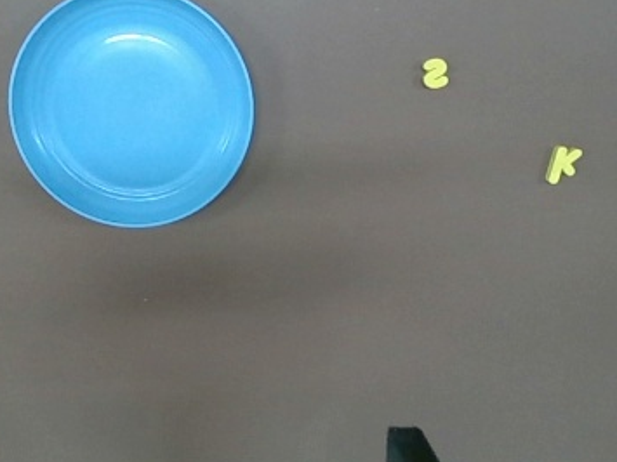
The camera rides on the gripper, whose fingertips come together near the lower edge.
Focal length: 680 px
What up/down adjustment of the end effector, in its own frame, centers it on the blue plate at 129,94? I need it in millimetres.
105 up
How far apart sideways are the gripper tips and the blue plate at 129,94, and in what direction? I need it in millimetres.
76 to the left
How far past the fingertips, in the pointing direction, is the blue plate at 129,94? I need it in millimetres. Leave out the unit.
405
